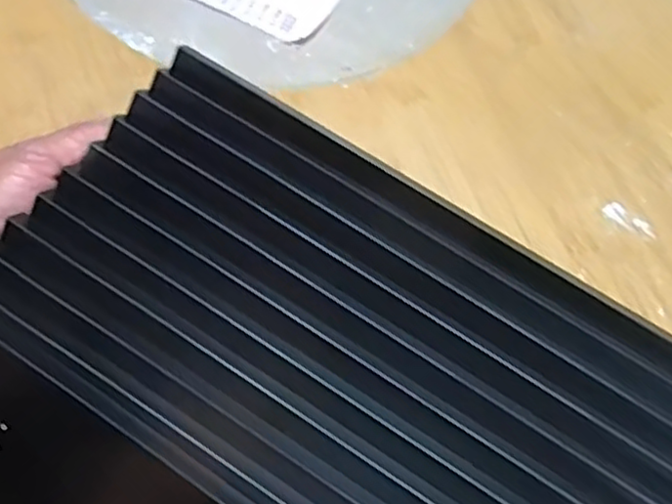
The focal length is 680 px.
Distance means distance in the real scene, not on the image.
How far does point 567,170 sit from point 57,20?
38.5 centimetres

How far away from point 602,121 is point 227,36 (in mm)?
281

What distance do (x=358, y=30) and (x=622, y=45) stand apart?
0.199 metres

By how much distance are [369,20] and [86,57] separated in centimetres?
21.7

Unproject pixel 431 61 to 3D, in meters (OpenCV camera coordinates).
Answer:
(0.068, -0.141, 0.534)

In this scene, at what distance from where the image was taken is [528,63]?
54.1 centimetres

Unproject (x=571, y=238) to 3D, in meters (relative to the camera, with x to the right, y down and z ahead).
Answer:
(0.157, -0.007, 0.488)

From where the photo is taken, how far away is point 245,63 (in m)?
0.506

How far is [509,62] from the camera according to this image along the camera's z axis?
0.541m

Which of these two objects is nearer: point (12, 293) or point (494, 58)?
point (12, 293)

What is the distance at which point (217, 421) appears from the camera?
0.314 m

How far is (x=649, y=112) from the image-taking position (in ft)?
1.765

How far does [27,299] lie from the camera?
309mm

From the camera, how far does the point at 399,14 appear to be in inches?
21.75

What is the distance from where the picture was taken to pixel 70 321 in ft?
1.030

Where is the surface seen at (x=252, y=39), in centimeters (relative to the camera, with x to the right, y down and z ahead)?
(-6.5, -15.8, 51.9)

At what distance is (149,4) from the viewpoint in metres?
0.521

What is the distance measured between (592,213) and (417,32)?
18.8cm

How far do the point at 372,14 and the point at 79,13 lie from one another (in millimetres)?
222
